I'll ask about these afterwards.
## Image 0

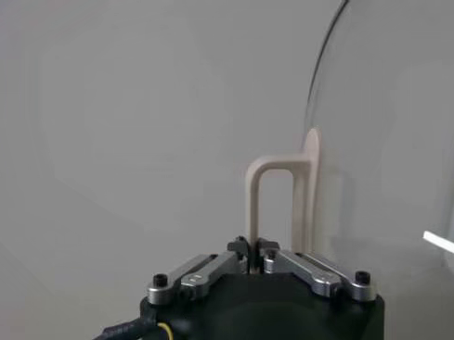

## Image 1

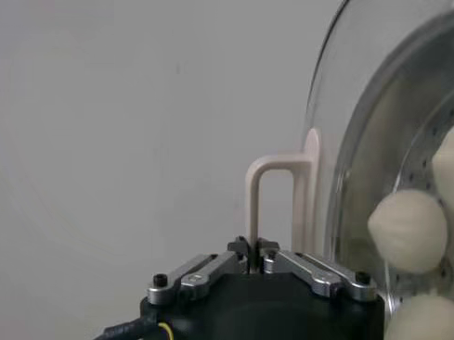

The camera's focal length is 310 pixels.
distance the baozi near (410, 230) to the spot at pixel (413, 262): 2.8 cm
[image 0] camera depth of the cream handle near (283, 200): 55.5 cm
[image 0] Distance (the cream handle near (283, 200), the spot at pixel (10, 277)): 63.8 cm
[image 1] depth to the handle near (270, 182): 55.6 cm
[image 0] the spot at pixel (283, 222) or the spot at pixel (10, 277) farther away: The spot at pixel (10, 277)
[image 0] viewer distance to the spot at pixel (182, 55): 53.2 cm
